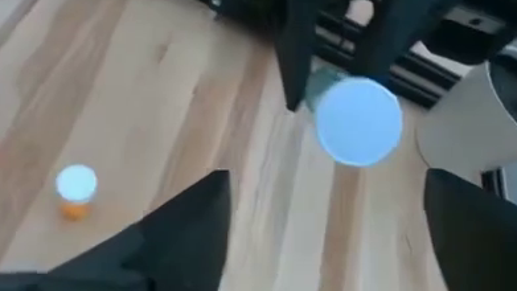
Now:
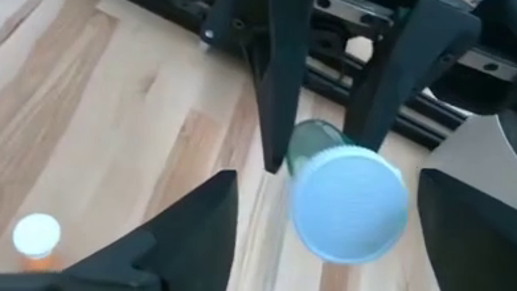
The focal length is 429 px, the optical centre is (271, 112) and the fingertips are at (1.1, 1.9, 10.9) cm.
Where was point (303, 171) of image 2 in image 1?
[321, 101]
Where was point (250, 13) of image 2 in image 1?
out of view
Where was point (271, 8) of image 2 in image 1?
out of view
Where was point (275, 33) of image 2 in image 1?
out of view
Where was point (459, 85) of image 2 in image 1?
[449, 39]
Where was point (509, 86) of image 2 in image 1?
[492, 38]
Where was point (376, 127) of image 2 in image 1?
[377, 74]
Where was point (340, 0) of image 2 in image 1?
out of view
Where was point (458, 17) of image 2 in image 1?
out of view
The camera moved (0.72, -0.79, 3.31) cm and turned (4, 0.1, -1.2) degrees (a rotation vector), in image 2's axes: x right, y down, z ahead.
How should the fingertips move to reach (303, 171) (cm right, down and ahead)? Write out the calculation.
Match in image 1: (321, 101)
Lens distortion: small
Without the rotation = (321, 101) rotated by (-4, -0.1, 1.2) degrees = (320, 132)
Shift in y = 132 − 171 = -39 px
Pixels from centre = 132 − 112 = 20 px
Depth = (focal length × move down − pixels from centre × move ahead) / shift = (429 × (-0.79) − 20 × 3.31) / (-39) = (-338.91 − 66.2) / (-39) = -405.11 / (-39) = 10.4 cm
Right of the camera = (x − centre x) × depth / focal length = (303 − 271) × 10.4 / 429 = 0.8 cm
Down from the camera = (y − centre y) × depth / focal length = (171 − 112) × 10.4 / 429 = 1.4 cm
Offset = (right, down, depth) − fingertips = (0.8, 1.4, 10.4) − (1.1, 1.9, 10.9) = (-0.3, -0.5, -0.5) cm
If I closed now, would that point be between the fingertips? yes
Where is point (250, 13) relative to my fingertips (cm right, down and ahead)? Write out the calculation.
Match in image 1: out of view, so can't triangulate
Depth ≈ 17.5 cm
Right of the camera = (x − centre x) × depth / focal length = (250 − 271) × 17.5 / 429 = -0.9 cm
Down from the camera = (y − centre y) × depth / focal length = (13 − 112) × 17.5 / 429 = -4.0 cm
Offset = (right, down, depth) − fingertips = (-0.9, -4.0, 17.5) − (1.1, 1.9, 10.9) = (-2.0, -5.9, 6.6) cm
If I closed now, would that point be between the fingertips? no
